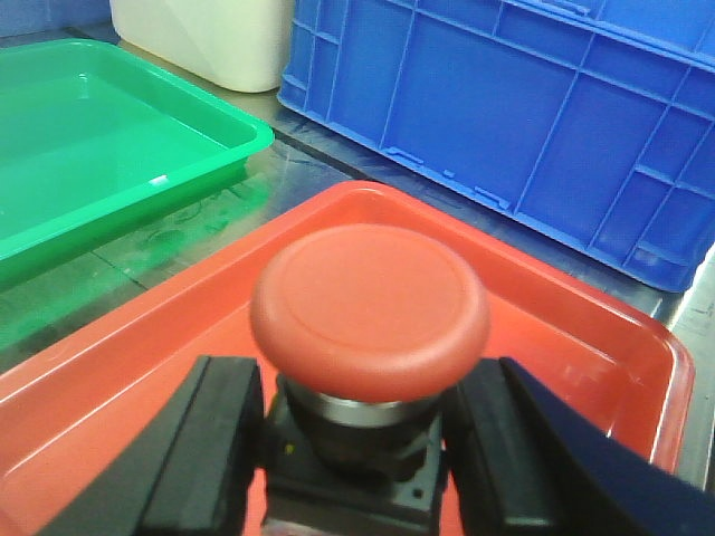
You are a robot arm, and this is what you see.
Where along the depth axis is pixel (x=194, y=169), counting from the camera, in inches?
Its depth is about 15.7 in.
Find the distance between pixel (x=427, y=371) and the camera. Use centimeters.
8.0 cm from the camera.
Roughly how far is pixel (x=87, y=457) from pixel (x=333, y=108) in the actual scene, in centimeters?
It's about 37.8 cm.
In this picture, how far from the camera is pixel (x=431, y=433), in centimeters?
Pixel (x=431, y=433) sits about 10.7 cm away.
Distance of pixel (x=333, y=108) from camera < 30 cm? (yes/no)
No
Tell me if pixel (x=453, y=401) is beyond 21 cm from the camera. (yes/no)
No
